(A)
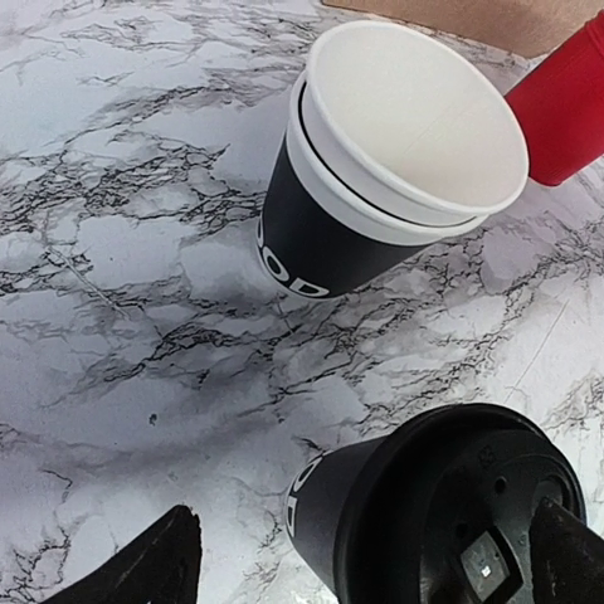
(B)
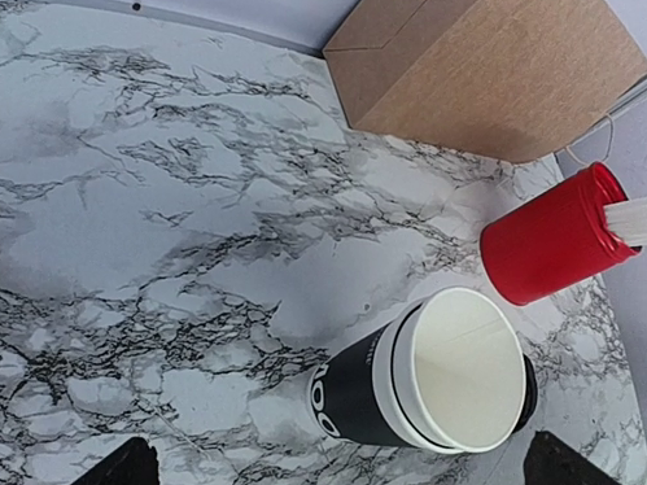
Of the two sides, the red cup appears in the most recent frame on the right.
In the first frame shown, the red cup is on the right.
